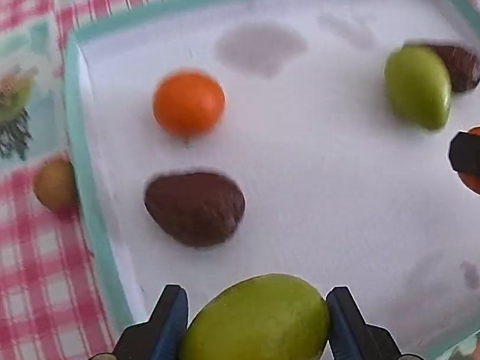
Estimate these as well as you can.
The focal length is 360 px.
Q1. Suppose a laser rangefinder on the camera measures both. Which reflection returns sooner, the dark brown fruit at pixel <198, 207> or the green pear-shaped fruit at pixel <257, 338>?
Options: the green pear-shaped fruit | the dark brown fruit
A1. the green pear-shaped fruit

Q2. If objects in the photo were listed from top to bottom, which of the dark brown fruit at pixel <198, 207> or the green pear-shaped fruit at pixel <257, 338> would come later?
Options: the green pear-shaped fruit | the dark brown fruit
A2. the green pear-shaped fruit

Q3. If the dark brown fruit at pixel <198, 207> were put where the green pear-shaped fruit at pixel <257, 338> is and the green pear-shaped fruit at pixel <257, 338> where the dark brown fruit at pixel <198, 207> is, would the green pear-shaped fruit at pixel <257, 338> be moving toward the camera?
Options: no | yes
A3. no

